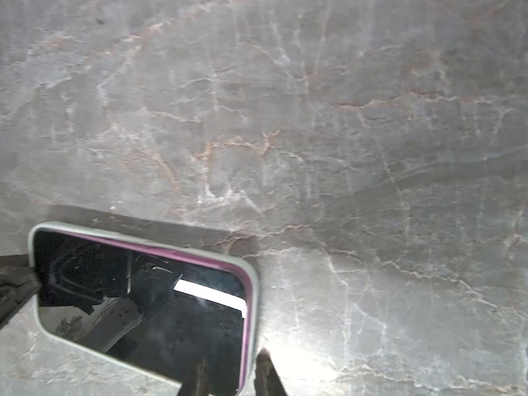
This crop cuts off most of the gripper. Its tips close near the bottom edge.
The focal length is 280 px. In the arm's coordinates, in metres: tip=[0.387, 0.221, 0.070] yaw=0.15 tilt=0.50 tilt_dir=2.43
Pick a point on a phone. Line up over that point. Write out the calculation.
Phone: at (156, 305)
Going straight down, the gripper lands at: (262, 307)
Offset right in the image ≈ -0.060 m
Offset up in the image ≈ -0.003 m
Image right, in the arm's axes = (cos(yaw), sin(yaw)) = (cos(0.15), sin(0.15)) = (0.989, 0.149)
Image up, in the arm's axes = (-sin(yaw), cos(yaw)) = (-0.149, 0.989)
Move = offset right × image right + offset up × image up = -0.060 × (0.989, 0.149) + (-0.003) × (-0.149, 0.989) = (-0.059, -0.012) m
Goal = tip + move = (0.387, 0.221) + (-0.059, -0.012) = (0.328, 0.209) m
Distance to move = √((-0.059)² + (-0.012)²) = 0.060 m
Already lined up (within 0.02 m)? 0.060 ≥ 0.02, so no
